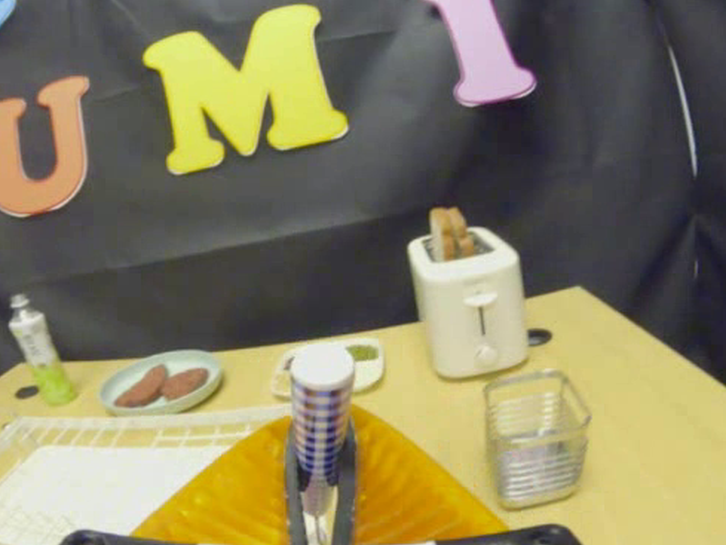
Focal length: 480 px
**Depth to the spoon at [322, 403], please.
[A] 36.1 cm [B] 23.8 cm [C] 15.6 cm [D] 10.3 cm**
D

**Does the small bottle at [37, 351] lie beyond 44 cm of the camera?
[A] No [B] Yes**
B

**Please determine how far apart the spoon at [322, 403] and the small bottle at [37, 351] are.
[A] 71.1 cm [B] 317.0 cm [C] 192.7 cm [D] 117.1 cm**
A

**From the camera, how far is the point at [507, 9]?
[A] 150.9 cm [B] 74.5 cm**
B

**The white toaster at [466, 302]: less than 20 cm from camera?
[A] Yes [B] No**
B

